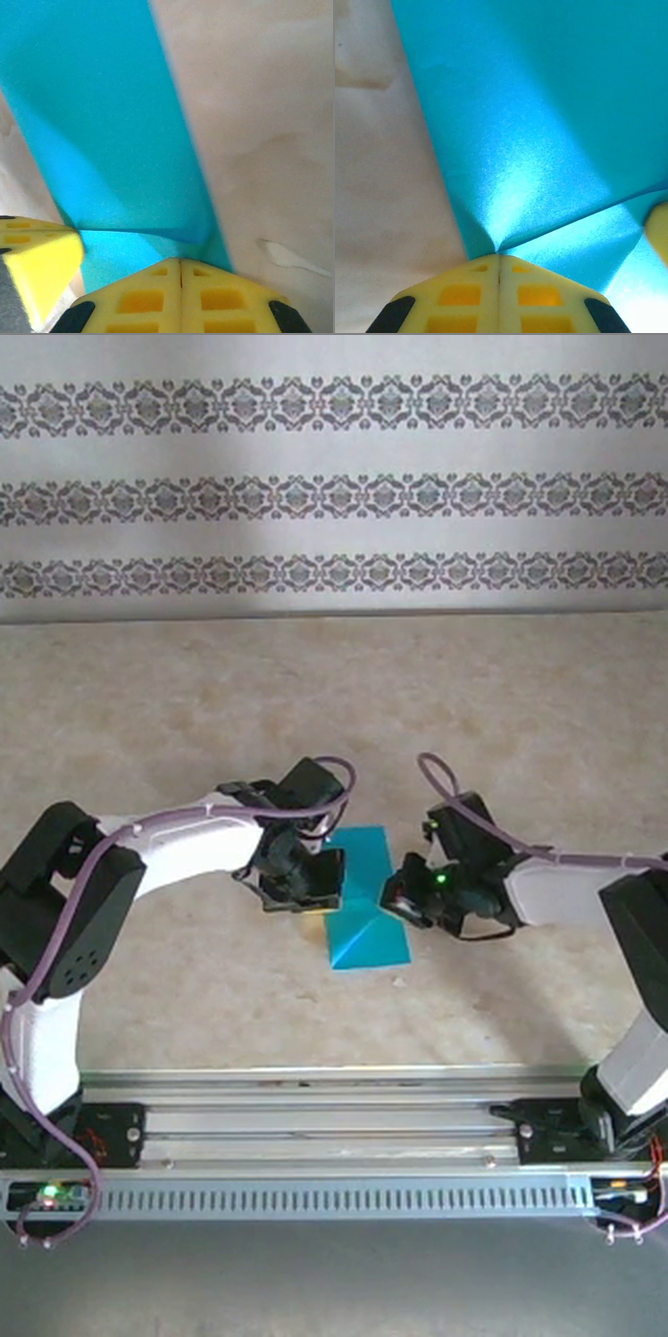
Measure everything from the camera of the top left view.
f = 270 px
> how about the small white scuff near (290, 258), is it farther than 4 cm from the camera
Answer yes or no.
yes
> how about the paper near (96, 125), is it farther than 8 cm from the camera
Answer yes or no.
yes
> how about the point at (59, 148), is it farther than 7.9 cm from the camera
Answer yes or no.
yes
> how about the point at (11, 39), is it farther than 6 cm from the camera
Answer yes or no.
yes
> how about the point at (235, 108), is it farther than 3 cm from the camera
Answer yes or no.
yes
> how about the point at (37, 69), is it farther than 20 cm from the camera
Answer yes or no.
no
